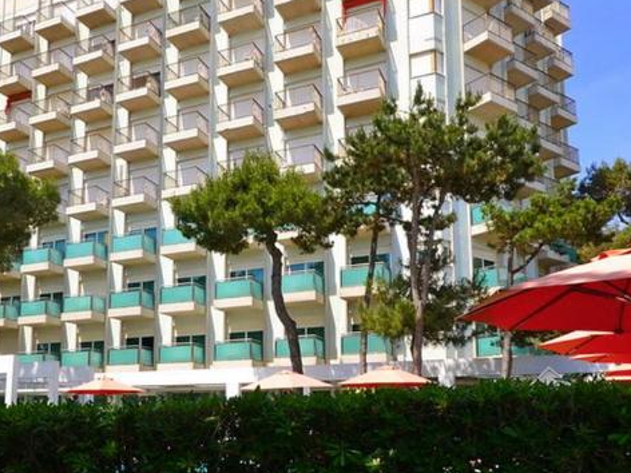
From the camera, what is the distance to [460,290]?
2272 cm

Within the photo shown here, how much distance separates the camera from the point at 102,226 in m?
37.1

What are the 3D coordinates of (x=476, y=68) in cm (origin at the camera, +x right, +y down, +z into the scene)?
(642, -674, 3223)

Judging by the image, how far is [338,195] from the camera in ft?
73.2

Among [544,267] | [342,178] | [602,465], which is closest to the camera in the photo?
[602,465]

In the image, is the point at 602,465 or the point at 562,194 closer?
the point at 602,465

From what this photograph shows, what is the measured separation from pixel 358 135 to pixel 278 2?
50.6ft

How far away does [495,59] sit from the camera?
107 feet

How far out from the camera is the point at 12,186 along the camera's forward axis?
2544cm

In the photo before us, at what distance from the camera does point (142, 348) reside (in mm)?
32975

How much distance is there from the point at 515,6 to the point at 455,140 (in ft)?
54.6

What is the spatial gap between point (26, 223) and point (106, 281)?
31.7ft

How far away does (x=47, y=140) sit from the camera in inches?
1580

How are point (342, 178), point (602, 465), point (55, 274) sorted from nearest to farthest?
point (602, 465), point (342, 178), point (55, 274)

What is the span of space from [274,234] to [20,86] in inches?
958

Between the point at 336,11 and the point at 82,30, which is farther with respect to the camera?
the point at 82,30

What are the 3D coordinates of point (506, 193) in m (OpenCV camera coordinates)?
(4.93, -1.12, 20.81)

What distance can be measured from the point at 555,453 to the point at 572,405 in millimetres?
250

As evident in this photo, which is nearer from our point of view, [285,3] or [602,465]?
[602,465]

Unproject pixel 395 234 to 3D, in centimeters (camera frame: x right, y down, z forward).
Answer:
(295, -6, 2961)

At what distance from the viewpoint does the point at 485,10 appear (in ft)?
109

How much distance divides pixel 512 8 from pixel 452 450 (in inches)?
1273

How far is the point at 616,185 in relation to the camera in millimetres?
33248
